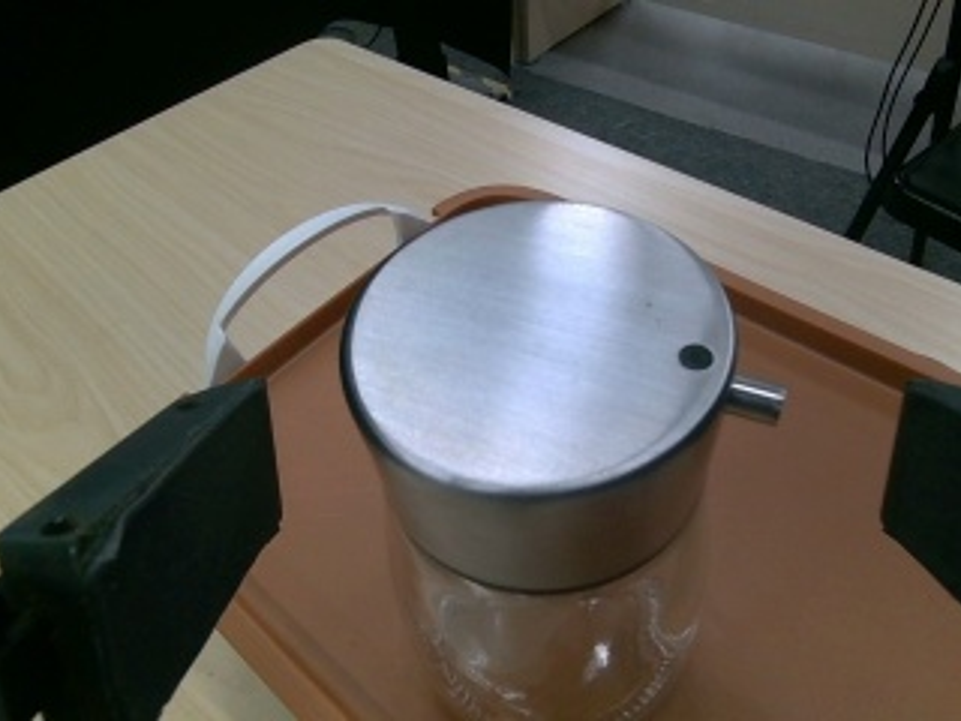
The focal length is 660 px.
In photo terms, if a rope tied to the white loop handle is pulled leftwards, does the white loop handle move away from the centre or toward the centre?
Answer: away from the centre
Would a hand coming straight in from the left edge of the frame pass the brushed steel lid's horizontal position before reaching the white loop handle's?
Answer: no
